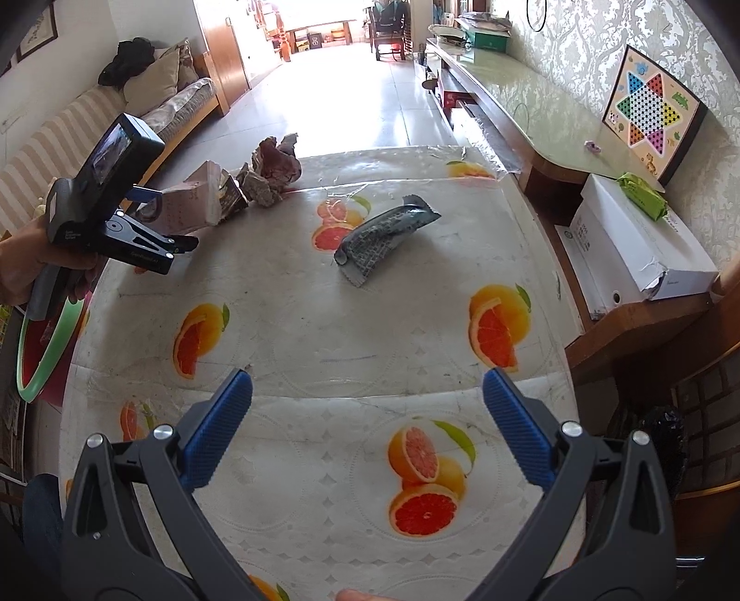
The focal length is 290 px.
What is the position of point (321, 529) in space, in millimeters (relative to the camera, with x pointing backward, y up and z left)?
(-128, -148, 29)

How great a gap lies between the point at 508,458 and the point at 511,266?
0.152 meters

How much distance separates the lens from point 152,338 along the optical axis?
211 mm

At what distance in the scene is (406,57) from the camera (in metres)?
2.148

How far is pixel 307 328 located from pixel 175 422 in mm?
137

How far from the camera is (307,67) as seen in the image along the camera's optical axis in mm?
2292

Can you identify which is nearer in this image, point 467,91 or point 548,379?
point 548,379

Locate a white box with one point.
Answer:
(638, 244)

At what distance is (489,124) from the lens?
69.1 cm

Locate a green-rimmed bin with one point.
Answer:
(36, 351)

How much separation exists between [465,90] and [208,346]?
3.736ft

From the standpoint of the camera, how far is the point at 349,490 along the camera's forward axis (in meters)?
0.142

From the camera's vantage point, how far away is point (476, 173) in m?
0.289

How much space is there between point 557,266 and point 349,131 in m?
1.182

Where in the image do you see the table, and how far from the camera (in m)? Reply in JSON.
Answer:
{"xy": [323, 323], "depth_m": 0.207}

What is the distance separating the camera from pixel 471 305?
0.203 metres

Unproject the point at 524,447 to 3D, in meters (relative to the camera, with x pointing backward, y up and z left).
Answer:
(-0.069, -0.050, -0.049)

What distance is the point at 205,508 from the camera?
13.2 centimetres

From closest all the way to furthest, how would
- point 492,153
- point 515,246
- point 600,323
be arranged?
point 515,246 < point 600,323 < point 492,153

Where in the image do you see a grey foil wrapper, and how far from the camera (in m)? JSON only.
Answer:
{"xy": [383, 230], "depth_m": 0.222}

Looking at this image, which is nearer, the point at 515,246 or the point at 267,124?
the point at 515,246
